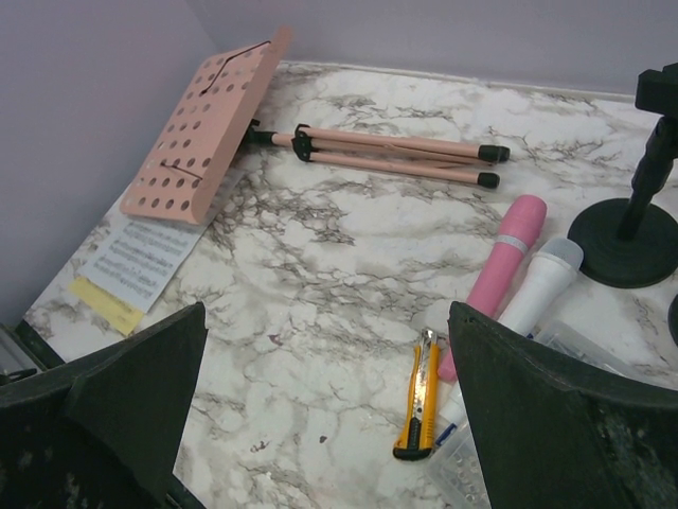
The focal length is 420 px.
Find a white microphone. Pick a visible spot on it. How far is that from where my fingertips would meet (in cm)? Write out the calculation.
Where the fingertips would meet: pixel (325, 312), depth ~ 14.9 cm
White microphone: pixel (556, 262), depth ~ 43.4 cm
Forward = object depth - fingertip depth = 43.4 - 14.9 = 28.5 cm
Right of the fingertips ~ 23.1 cm
Down from the fingertips ~ -1.4 cm
Distance = sqrt(forward**2 + right**2 + down**2) = sqrt(28.5**2 + 23.1**2 + (-1.4)**2) = 36.7 cm
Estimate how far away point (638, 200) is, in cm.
38.6
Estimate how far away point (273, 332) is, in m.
0.570
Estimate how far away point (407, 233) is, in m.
0.570
